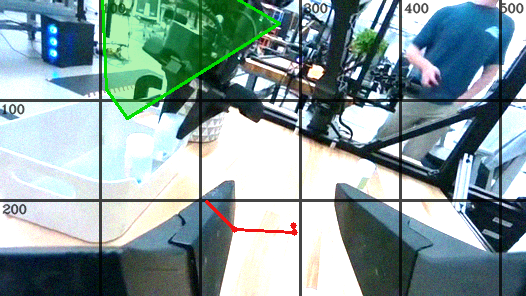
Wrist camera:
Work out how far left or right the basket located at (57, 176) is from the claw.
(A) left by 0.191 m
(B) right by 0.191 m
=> A
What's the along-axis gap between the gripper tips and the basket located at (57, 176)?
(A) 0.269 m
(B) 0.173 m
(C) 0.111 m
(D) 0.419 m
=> C
